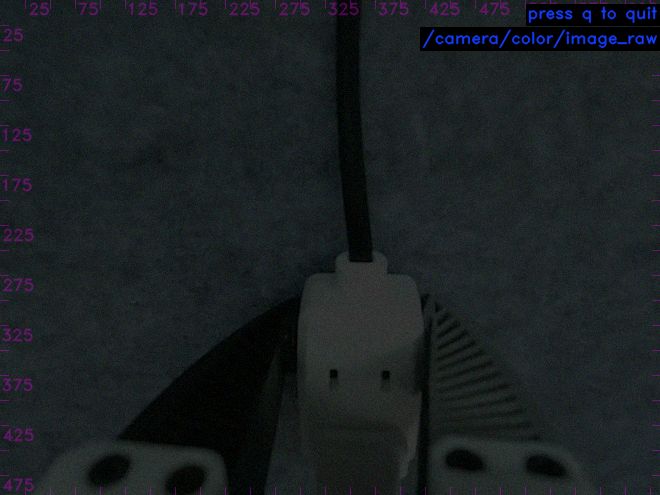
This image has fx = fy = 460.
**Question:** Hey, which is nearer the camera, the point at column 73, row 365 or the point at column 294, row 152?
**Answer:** The point at column 294, row 152.

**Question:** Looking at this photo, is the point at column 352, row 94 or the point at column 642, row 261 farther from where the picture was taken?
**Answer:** The point at column 642, row 261.

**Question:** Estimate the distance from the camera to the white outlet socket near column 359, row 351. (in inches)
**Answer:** Around 4.3 inches.

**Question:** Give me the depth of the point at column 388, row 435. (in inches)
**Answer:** Around 4.5 inches.

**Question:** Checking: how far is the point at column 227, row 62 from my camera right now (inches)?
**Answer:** Around 4.2 inches.

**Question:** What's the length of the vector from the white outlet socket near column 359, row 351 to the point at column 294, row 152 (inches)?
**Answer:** Around 2.0 inches.

